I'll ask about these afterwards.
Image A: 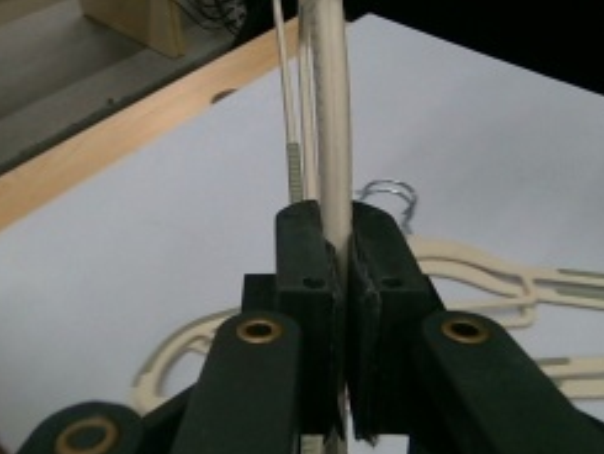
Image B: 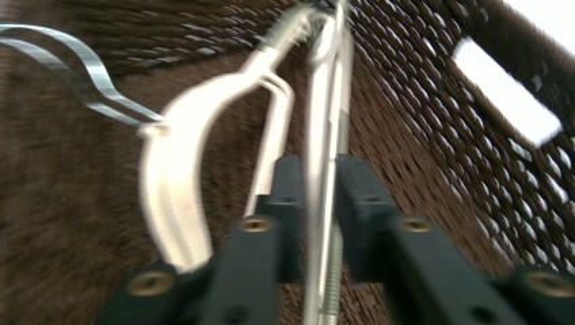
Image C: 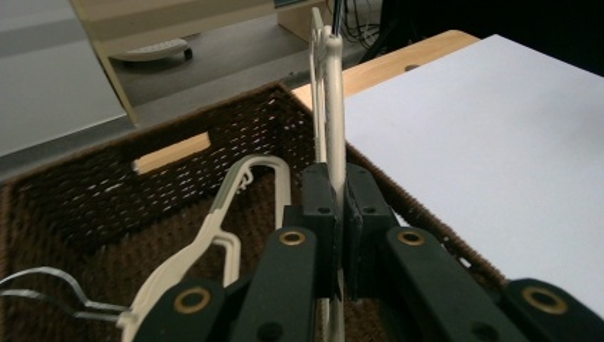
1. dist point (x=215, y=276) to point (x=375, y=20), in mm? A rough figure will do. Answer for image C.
2134 mm
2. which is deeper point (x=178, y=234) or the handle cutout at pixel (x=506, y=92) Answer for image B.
the handle cutout at pixel (x=506, y=92)
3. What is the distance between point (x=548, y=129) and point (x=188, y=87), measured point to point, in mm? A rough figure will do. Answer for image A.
404 mm
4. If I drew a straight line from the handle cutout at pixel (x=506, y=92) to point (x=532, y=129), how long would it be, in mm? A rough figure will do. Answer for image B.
27 mm
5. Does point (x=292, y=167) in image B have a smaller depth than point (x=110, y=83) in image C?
yes
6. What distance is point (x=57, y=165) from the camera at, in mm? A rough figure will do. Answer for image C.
258 mm
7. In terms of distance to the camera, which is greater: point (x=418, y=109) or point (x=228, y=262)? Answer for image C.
point (x=418, y=109)
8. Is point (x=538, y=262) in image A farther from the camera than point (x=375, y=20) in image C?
no
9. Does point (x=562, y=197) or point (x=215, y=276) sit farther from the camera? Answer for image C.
point (x=562, y=197)
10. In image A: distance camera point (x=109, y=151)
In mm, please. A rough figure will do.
556 mm
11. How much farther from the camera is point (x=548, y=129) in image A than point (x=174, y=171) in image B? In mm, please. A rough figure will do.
400 mm
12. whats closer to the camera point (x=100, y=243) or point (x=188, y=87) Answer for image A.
point (x=100, y=243)
